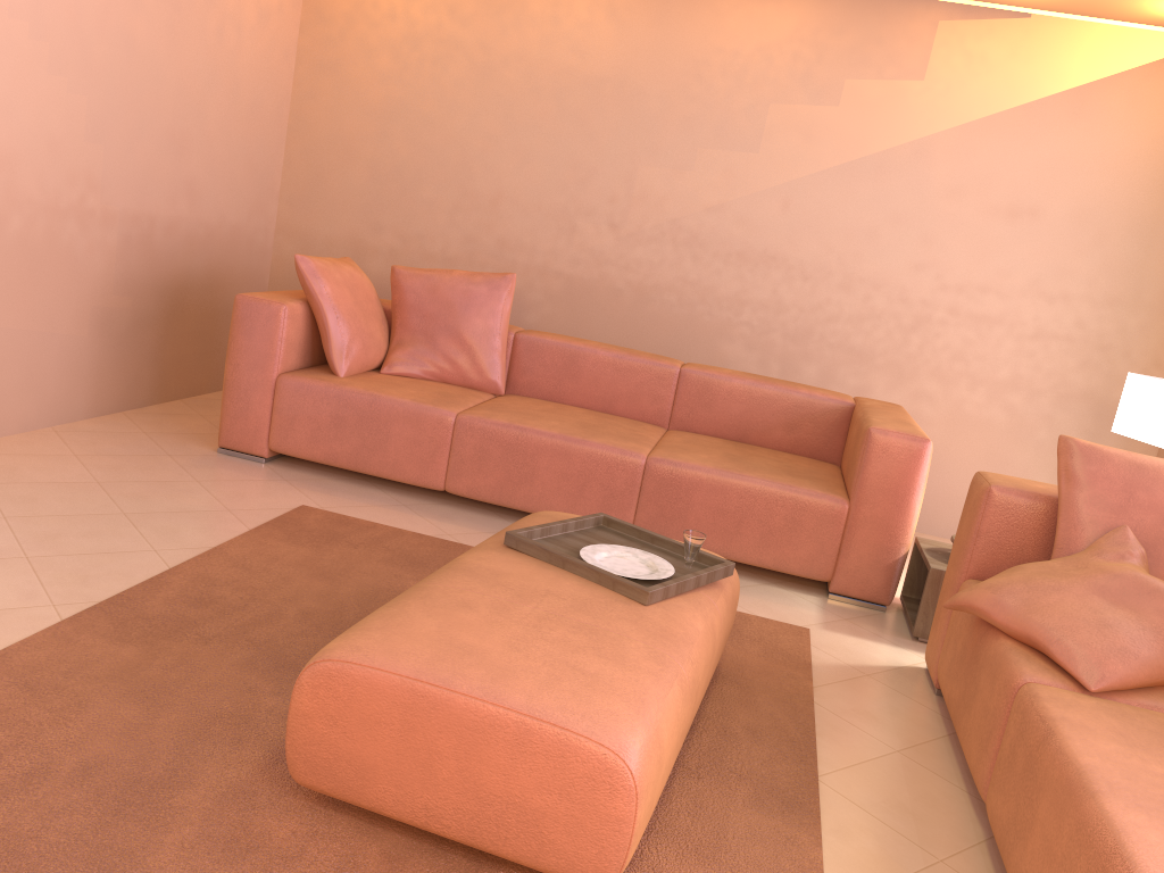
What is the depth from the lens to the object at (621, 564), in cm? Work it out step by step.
Opposite edges: (579, 553), (675, 570)
Physical size across the view ≈ 24.1 cm
Size in the image = sqrt((675 - 579)^2 + (570 - 553)^2) = 97 px
Focal length ≈ 1010 px
Distance from the camera = focal length * physical size / size in the image = 1010 * 24.1 / 97 = 250.9 cm
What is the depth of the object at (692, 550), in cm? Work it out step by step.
Opposite edges: (702, 532), (686, 564)
Physical size across the view ≈ 9.2 cm
Size in the image = sqrt((702 - 686)^2 + (564 - 532)^2) = 36 px
Distance from the camera = focal length * physical size / size in the image = 1010 * 9.2 / 36 = 258.1 cm
